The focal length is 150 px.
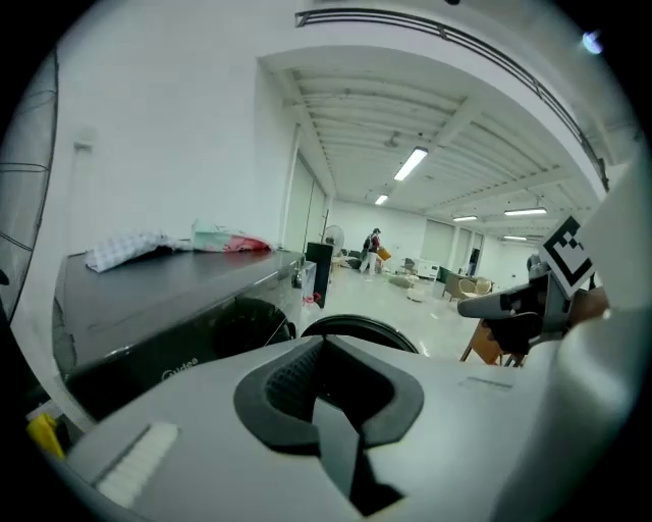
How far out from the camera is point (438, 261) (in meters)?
5.481

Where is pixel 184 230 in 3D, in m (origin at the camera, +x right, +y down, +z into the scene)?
(-0.774, -0.161, 0.663)

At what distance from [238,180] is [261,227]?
54.0 cm

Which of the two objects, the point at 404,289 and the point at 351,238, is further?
the point at 351,238

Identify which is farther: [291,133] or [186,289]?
[291,133]

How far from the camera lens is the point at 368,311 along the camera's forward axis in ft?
8.225

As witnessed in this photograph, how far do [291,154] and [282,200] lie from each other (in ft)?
2.059

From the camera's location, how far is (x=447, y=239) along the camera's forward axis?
528.5cm

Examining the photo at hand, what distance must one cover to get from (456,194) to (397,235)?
2639mm

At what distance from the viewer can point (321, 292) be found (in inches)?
92.12

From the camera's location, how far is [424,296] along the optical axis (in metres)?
3.568

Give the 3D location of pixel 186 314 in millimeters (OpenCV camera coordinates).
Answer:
(-138, 54, 117)

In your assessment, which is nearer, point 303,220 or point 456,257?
point 303,220

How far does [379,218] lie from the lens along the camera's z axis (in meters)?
5.465

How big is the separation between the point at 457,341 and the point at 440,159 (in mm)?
2998

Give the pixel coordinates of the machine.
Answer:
[174,307]

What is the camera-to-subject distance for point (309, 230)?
3805mm

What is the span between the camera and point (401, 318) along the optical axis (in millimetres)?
2380
